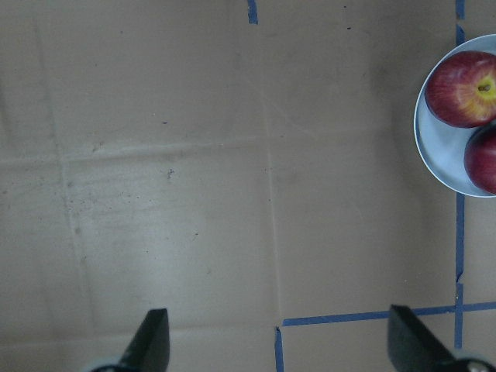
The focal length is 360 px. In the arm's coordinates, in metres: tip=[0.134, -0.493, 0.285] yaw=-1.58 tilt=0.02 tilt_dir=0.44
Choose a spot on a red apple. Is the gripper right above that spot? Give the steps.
Red apple: at (460, 89)
Spot straight below the gripper: (261, 210)
Gap right in the image ≈ 0.199 m
Gap up in the image ≈ 0.130 m
Image right, in the arm's axes = (cos(yaw), sin(yaw)) = (cos(-1.58), sin(-1.58)) = (-0.009, -1.000)
Image up, in the arm's axes = (-sin(yaw), cos(yaw)) = (1.000, -0.009)
Move = gap right · image right + gap up · image up = 0.199 · (-0.009, -1.000) + 0.130 · (1.000, -0.009) = (0.128, -0.200) m
Target = tip + move = (0.134, -0.493) + (0.128, -0.200) = (0.262, -0.693) m
Length of the move = √(0.128² + (-0.200)²) = 0.237 m
Lined up (within 0.02 m)? 0.237 ≥ 0.02, so no
